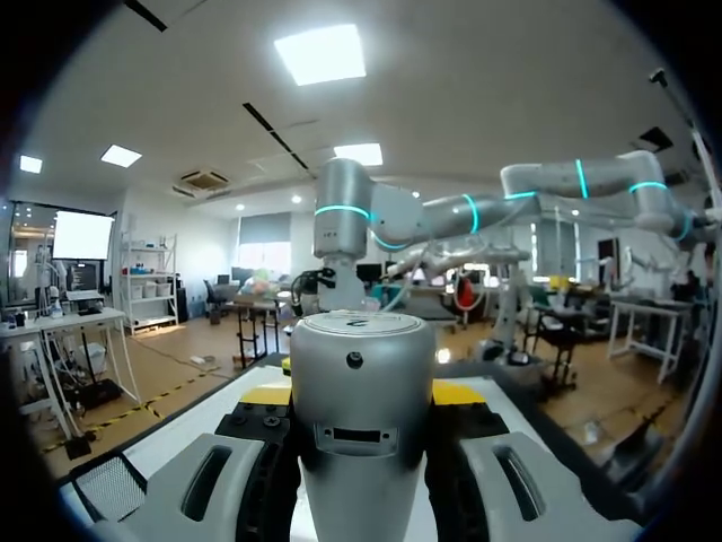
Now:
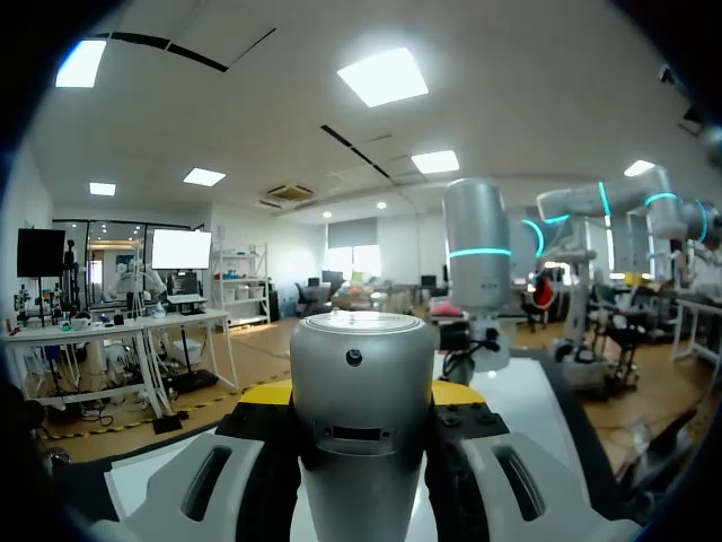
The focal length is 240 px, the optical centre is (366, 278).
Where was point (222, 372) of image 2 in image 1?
[125, 382]
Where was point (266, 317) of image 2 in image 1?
[174, 318]
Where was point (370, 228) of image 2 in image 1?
[283, 224]
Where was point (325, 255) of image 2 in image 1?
[236, 251]
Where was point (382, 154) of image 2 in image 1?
[304, 142]
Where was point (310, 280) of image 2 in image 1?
[220, 277]
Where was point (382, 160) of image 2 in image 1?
[303, 149]
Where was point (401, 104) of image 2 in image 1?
[333, 87]
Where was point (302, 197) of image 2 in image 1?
[216, 185]
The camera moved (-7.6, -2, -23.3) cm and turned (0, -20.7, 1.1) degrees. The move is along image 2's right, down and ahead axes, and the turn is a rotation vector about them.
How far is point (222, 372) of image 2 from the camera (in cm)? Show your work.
Same point in image 1: (125, 382)
Lens distortion: too large to triangulate
Depth by eye ≈ 214.6 cm
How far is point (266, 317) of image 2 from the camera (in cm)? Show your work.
Same point in image 1: (174, 318)
Lens distortion: too large to triangulate
Depth by eye ≈ 481.8 cm
